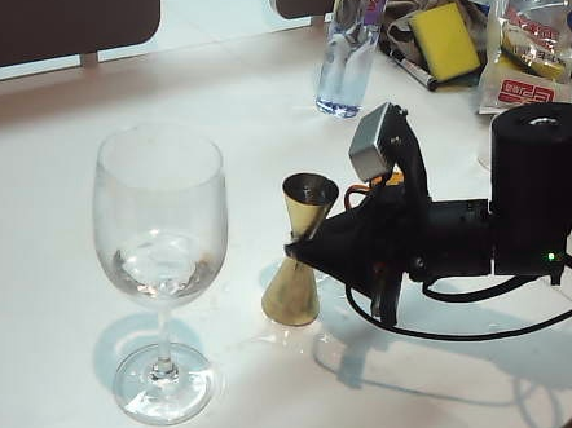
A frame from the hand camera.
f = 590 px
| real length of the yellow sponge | 10.3 cm |
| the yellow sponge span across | 7.1 cm |
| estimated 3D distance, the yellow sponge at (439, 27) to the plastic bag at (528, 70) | 14.9 cm |
